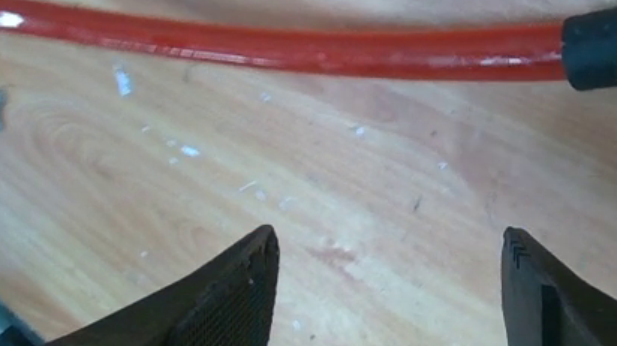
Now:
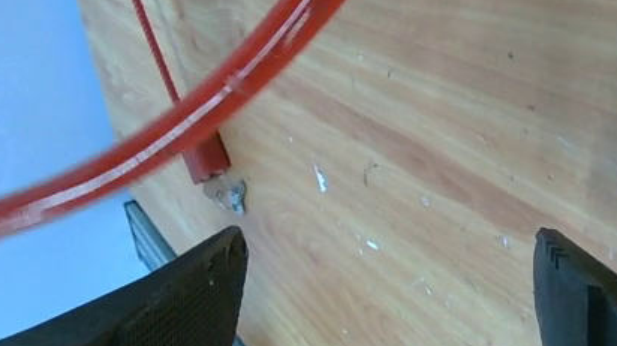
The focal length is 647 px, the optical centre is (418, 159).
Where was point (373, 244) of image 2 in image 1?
[191, 150]
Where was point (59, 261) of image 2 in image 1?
out of view
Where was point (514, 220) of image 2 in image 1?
[374, 109]
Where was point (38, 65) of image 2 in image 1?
out of view
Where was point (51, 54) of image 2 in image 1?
out of view
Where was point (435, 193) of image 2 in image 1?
[278, 87]
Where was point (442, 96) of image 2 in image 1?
out of view
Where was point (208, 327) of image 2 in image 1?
on the gripper
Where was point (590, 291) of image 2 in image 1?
on the gripper
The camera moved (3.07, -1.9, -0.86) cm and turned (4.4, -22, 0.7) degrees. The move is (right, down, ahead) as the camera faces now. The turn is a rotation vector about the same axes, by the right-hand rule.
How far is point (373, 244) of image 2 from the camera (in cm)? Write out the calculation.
In image 1: (191, 150)
Lens distortion: small
With the camera's turn undone = (191, 150) rotated by (-4.4, 22, -0.7) degrees = (448, 201)
Disparity in x = 448 - 373 = 75 px
Pixels from centre = 448 - 418 = 30 px
Depth = (focal length × move right - pixels from centre × move ahead) / disparity = (647 × 3.07 - 30 × (-0.86)) / 75 = (1986.29 - (-25.8)) / 75 = 2012.09 / 75 = 26.8 cm
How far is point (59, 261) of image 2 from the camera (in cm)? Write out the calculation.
In image 1: out of view, so can't triangulate
Estimated depth ≈ 76.4 cm
